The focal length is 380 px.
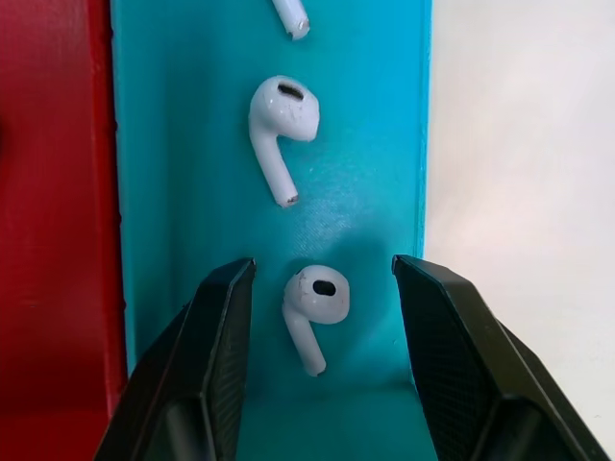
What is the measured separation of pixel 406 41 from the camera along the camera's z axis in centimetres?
11.1

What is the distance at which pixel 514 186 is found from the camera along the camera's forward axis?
121mm

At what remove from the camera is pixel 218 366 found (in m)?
0.063

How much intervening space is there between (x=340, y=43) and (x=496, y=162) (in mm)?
61

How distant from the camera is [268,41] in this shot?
0.104 m

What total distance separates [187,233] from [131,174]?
3.2 cm

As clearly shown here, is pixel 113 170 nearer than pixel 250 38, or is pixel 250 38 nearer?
pixel 113 170

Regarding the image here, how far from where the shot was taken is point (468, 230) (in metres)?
0.120

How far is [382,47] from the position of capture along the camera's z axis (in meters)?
0.110

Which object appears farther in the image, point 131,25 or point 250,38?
point 250,38

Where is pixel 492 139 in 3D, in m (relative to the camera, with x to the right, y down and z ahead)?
(0.059, -0.028, 0.119)

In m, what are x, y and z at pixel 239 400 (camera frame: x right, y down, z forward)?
(-0.013, 0.034, 0.076)

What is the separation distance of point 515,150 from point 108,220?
0.118 m

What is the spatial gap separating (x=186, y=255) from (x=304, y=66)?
0.204 ft

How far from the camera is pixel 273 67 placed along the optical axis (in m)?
0.105

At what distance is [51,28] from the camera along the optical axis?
0.311 ft

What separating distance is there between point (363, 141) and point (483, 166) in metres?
0.040

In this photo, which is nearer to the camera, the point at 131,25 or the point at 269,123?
the point at 131,25

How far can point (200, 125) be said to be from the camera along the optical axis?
103mm

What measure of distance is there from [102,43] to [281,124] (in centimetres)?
4.3

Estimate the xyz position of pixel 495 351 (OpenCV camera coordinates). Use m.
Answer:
(0.031, 0.020, 0.061)
